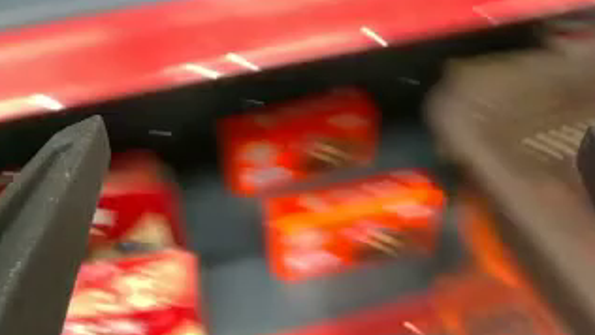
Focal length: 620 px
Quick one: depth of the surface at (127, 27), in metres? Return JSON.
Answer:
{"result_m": 0.318}
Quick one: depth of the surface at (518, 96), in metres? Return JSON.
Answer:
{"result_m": 0.385}
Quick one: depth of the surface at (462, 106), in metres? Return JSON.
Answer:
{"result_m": 0.370}
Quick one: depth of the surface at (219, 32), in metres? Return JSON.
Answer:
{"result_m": 0.338}
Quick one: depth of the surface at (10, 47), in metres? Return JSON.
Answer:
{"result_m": 0.306}
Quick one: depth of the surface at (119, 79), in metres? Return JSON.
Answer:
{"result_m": 0.339}
